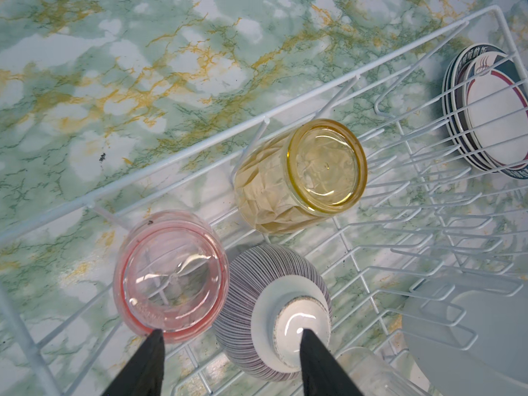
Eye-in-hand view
Q: If I jog the gripper right, will it be heading toward the plate at (502, 380)?
A: yes
Q: Is the dish rack at (439, 218) at a larger or smaller distance from the camera than the plate at (502, 380)? Say farther or closer.
A: farther
Q: Does the dish rack at (439, 218) have to be shifted right or left in the frame to come in line with the gripper?
A: left
Q: Down or up: in the picture, where is the dish rack at (439, 218) compared with the plate at (502, 380)?
A: up
